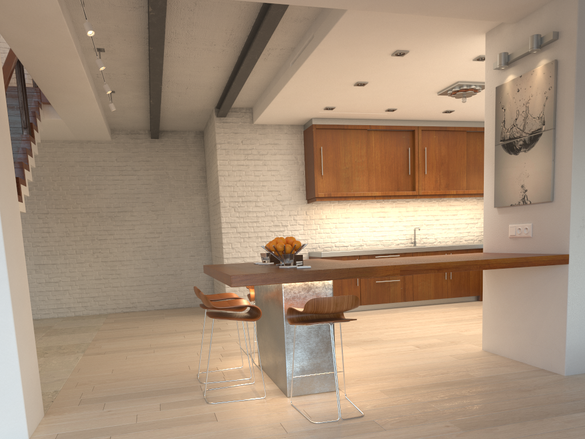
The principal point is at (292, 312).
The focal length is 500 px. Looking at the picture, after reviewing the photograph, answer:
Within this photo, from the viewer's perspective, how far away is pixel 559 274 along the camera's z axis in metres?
3.75

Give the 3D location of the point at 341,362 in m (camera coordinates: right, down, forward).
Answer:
(0.44, 0.45, 4.51)

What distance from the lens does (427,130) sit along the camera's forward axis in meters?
7.55

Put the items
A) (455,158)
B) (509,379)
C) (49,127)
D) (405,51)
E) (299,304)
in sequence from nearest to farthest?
(299,304) < (509,379) < (405,51) < (49,127) < (455,158)

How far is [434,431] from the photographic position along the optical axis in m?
2.83

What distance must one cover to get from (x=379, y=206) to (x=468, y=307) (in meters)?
2.11

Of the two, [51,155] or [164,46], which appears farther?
[51,155]

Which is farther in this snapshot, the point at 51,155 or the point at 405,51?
the point at 51,155

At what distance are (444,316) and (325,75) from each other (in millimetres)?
3398

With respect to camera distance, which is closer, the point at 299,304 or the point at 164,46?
the point at 299,304

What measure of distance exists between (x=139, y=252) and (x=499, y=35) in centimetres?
633

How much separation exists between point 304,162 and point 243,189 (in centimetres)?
104

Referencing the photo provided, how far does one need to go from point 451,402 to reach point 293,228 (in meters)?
4.85

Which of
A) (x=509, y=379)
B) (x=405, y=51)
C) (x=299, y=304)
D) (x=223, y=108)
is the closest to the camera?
(x=299, y=304)

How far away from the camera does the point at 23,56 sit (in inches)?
177

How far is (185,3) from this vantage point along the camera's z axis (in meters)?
4.02

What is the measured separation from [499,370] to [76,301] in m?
6.91

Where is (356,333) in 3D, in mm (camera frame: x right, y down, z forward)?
(743, 246, 5807)

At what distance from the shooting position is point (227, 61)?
5358 millimetres

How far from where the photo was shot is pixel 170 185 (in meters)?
8.57

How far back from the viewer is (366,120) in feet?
24.0

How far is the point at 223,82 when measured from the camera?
19.9 feet

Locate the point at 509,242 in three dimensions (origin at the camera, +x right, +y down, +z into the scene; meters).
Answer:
(1.85, -0.60, 4.24)
